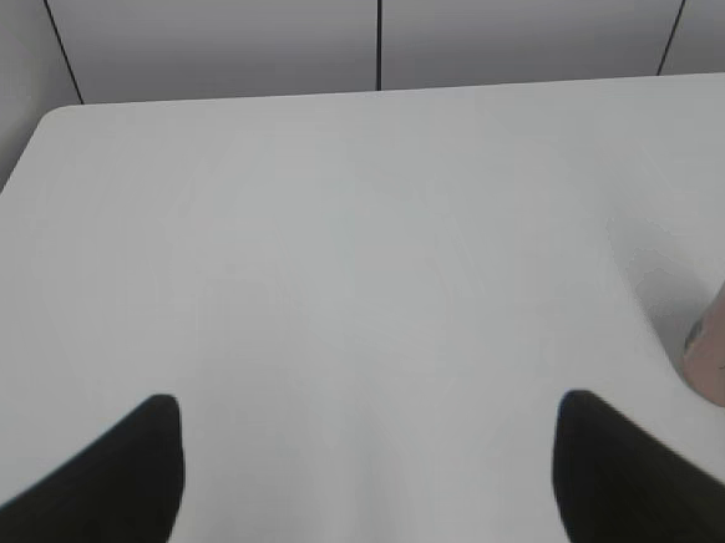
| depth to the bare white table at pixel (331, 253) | 50.2cm |
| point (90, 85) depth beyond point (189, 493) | 37.2cm |
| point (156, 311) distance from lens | 45.1cm |
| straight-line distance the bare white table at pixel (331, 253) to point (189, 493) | 21.9cm |
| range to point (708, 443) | 38.3cm |
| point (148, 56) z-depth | 70.6cm |
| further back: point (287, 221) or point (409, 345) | Point (287, 221) |
